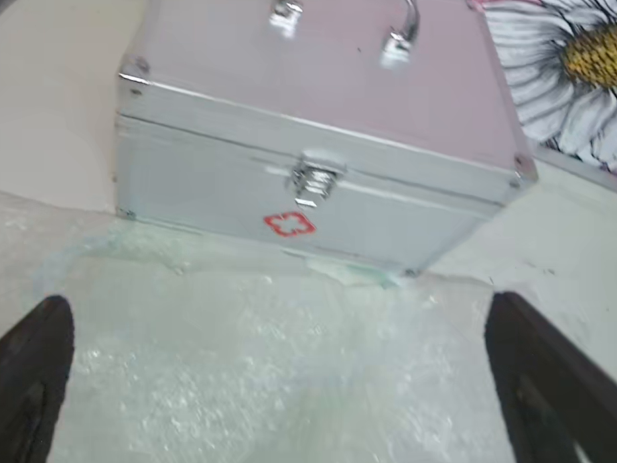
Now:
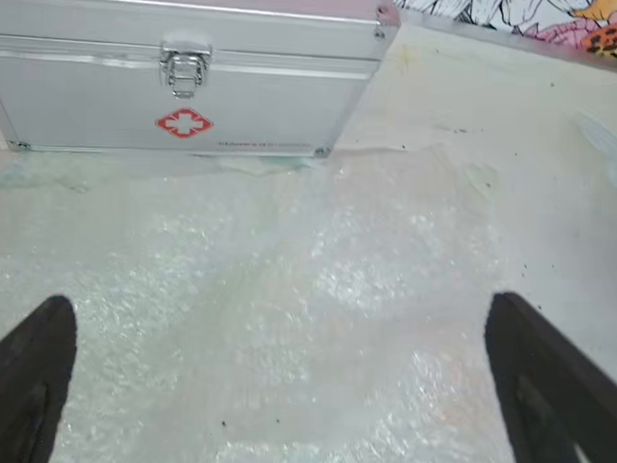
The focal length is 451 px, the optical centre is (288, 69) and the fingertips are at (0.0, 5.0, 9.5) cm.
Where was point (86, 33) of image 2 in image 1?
[236, 136]
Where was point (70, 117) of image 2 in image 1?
[186, 199]
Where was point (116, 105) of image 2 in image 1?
[234, 198]
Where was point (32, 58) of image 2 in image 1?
[179, 148]
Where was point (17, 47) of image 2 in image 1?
[170, 137]
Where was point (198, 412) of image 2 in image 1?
out of view
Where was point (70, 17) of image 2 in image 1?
[228, 121]
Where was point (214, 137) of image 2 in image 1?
[311, 240]
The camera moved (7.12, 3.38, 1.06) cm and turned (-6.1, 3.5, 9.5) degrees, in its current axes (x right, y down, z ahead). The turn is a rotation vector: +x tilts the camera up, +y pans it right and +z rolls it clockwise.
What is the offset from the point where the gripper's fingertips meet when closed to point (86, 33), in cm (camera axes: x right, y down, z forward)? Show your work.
Same point in image 1: (236, 136)
Lens distortion: small
Corrected for the turn = (236, 136) rotated by (6.1, -3.5, -9.5) degrees = (217, 98)
Disparity in x = 217 − 86 = 131 px
Pixels from centre = 217 − 288 = -71 px
Depth = (focal length × move right − pixels from centre × move ahead) ÷ disparity = (451 × 7.12 − (-71) × 1.06) ÷ 131 = (3211.12 − (-75.26)) ÷ 131 = 3286.38 ÷ 131 = 25.1 cm
Right of the camera = (x − centre x) × depth ÷ focal length = (86 − 288) × 25.1 ÷ 451 = -11.2 cm
Down from the camera = (y − centre y) × depth ÷ focal length = (33 − 69) × 25.1 ÷ 451 = -2.0 cm
From the fingertips = (right, down, depth) − fingertips = (-11.2, -2.0, 25.1) − (0.0, 5.0, 9.5) = (-11.2, -7.0, 15.6) cm
Between the fingers? no
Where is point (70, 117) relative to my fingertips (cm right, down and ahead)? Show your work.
Same point in image 1: (186, 199)
Lens distortion: small
Corrected for the turn = (186, 199) rotated by (6.1, -3.5, -9.5) degrees = (179, 167)
Disparity in x = 179 − 70 = 109 px
Pixels from centre = 179 − 288 = -109 px
Depth = (focal length × move right − pixels from centre × move ahead) ÷ disparity = (451 × 7.12 − (-109) × 1.06) ÷ 109 = (3211.12 − (-115.54)) ÷ 109 = 3326.66 ÷ 109 = 30.5 cm
Right of the camera ≈ -14.8 cm
Down from the camera ≈ 3.1 cm
From the fingertips = (right, down, depth) − fingertips = (-14.8, 3.1, 30.5) − (0.0, 5.0, 9.5) = (-14.8, -1.9, 21.0) cm
Between the fingers? no
